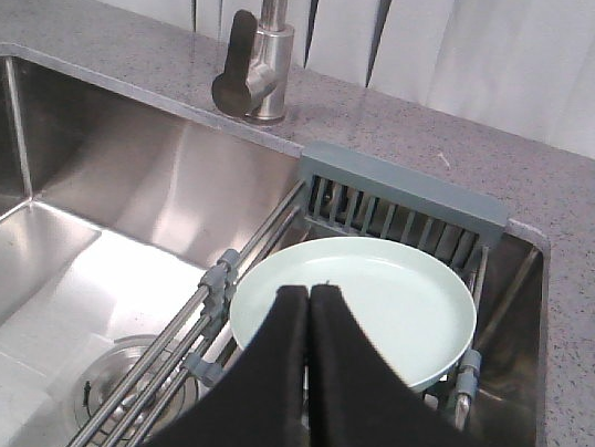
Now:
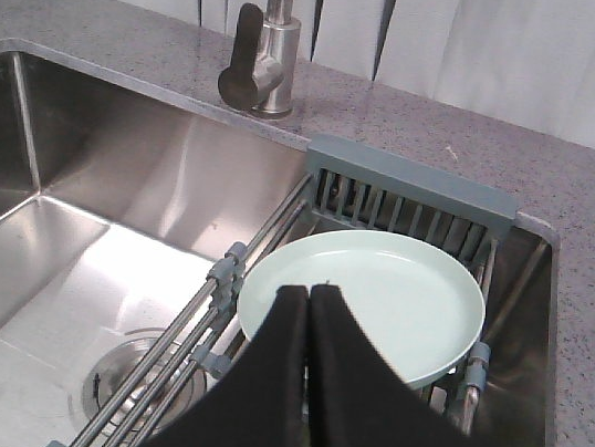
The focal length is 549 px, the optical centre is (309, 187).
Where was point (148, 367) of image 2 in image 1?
[140, 375]
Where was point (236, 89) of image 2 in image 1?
[229, 95]
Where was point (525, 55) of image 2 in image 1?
[517, 63]
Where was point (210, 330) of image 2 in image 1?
[202, 337]
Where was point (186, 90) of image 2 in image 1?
[179, 95]
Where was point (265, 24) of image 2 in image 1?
[259, 31]
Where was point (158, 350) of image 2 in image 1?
[150, 356]
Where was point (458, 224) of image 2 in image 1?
[450, 231]
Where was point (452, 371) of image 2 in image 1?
[444, 378]
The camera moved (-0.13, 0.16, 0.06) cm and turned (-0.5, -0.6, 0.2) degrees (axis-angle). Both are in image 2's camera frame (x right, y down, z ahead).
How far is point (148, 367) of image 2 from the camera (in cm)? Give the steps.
In image 1: (140, 375)
Lens distortion: small
Without the rotation = (140, 375) rotated by (0.5, 0.6, -0.2) degrees = (147, 370)
Disparity in y = 370 - 367 = 3 px, too small to triangulate
Estimated depth ≈ 32.2 cm
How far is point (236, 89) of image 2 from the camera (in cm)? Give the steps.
In image 1: (229, 95)
Lens distortion: small
Without the rotation = (229, 95) rotated by (0.5, 0.6, -0.2) degrees = (234, 90)
Disparity in x = 234 - 236 = -2 px, too small to triangulate
Estimated depth ≈ 48.6 cm
